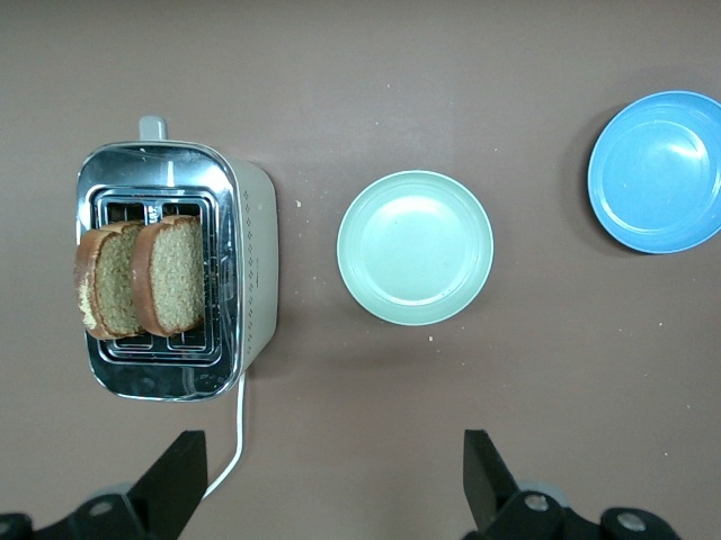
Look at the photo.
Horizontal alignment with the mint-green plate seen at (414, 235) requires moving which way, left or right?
Right
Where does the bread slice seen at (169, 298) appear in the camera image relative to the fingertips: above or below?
Above
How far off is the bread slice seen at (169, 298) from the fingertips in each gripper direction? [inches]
6.4in to the left, 0.9in up and 8.7in forward
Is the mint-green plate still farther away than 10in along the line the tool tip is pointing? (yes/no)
Yes
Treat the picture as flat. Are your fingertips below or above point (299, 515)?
Above
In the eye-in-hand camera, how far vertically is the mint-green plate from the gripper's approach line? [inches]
3.0in up
